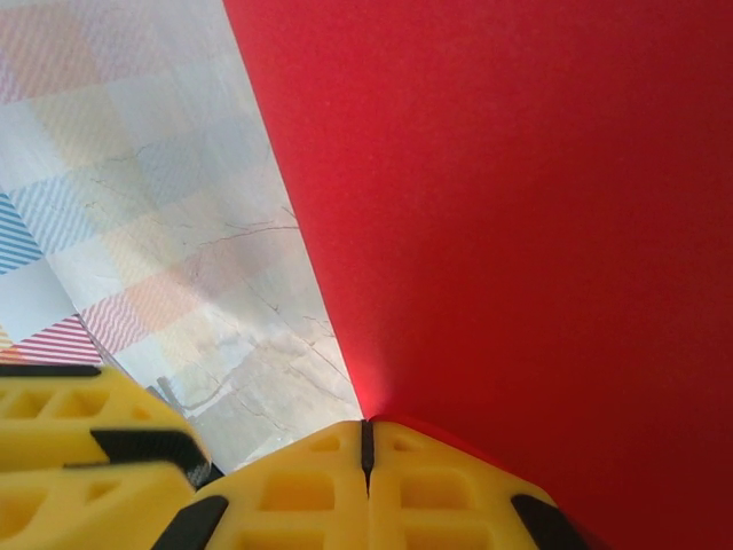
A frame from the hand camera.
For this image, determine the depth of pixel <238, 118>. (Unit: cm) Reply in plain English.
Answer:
Depth: 9.2 cm.
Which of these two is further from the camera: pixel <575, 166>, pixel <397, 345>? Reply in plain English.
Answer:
Pixel <397, 345>, by depth.
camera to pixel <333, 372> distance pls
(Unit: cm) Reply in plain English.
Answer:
It's roughly 12.0 cm from the lens.
